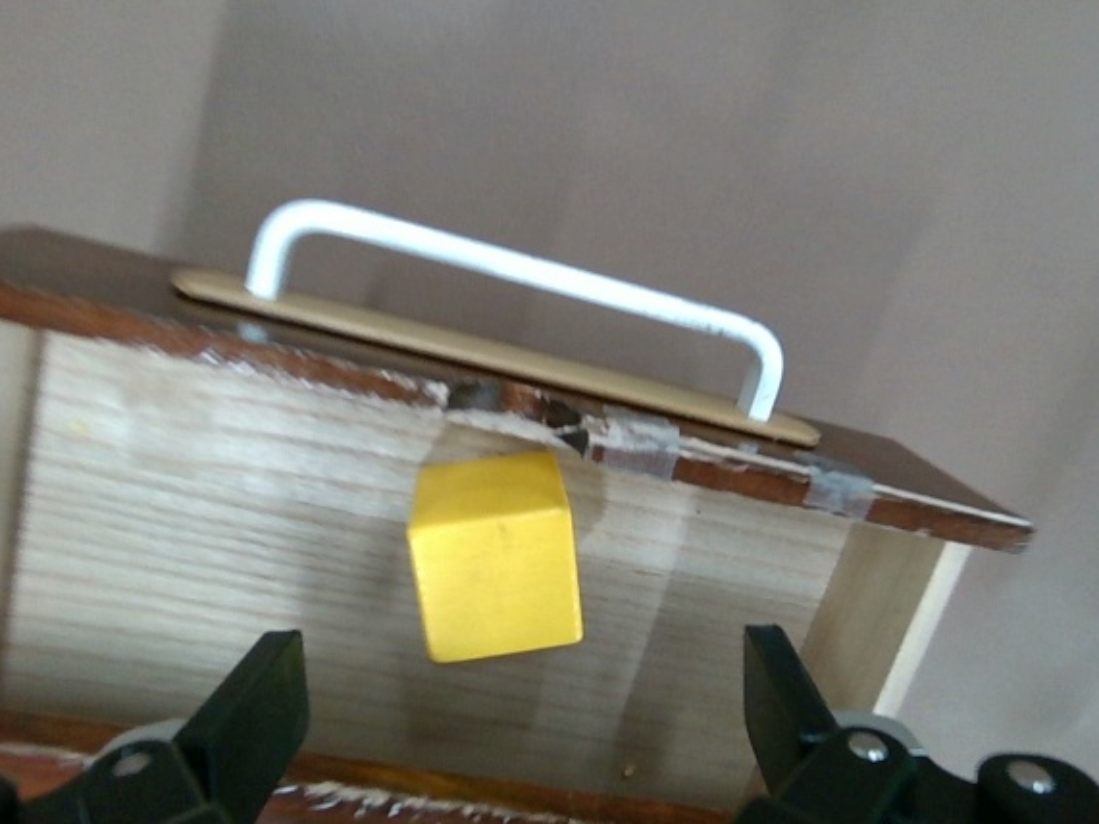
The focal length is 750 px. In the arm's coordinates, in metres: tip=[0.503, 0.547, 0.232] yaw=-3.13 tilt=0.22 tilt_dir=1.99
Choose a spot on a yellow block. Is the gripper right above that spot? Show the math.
Yellow block: pixel (497, 555)
Where the gripper would land: (519, 513)
Offset right in the picture: about -0.007 m
Offset up in the picture: about -0.011 m
Picture right, in the arm's axes = (cos(yaw), sin(yaw)) = (cos(-3.13), sin(-3.13)) = (-1.000, -0.012)
Picture up, in the arm's axes = (-sin(yaw), cos(yaw)) = (0.012, -1.000)
Move = offset right * picture right + offset up * picture up = -0.007 * (-1.000, -0.012) + (-0.011) * (0.012, -1.000) = (0.007, 0.011) m
Target = tip + move = (0.503, 0.547) + (0.007, 0.011) = (0.510, 0.558) m
Length of the move = sqrt(0.007^2 + 0.011^2) = 0.013 m
Lined up (within 0.02 m)? 0.013 < 0.02, so yes
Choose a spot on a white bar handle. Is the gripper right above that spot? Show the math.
White bar handle: pixel (516, 270)
Where the gripper would land: (519, 513)
Offset right in the picture: about 0.003 m
Offset up in the picture: about 0.068 m
Picture right, in the arm's axes = (cos(yaw), sin(yaw)) = (cos(-3.13), sin(-3.13)) = (-1.000, -0.012)
Picture up, in the arm's axes = (-sin(yaw), cos(yaw)) = (0.012, -1.000)
Move = offset right * picture right + offset up * picture up = 0.003 * (-1.000, -0.012) + 0.068 * (0.012, -1.000) = (-0.002, -0.068) m
Target = tip + move = (0.503, 0.547) + (-0.002, -0.068) = (0.501, 0.479) m
Length of the move = sqrt((-0.002)^2 + (-0.068)^2) = 0.068 m
Lined up (within 0.02 m)? 0.068 >= 0.02, so no
